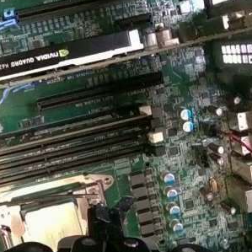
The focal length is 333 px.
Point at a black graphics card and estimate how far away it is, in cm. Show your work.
Pixel: (54, 60)
Edge pixels: (53, 45), (58, 66)
Size in pixels = √((58 - 53)² + (66 - 45)²) = 22 px
Actual size ≈ 1.1 cm
Distance from the camera = focal length · actual size / size in pixels = 333 · 1.1 / 22 = 16.7 cm
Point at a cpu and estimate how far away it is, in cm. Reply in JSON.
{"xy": [49, 228], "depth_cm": 24.5}
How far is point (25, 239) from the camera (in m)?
0.25
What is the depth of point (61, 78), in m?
0.23
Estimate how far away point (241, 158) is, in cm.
24.3
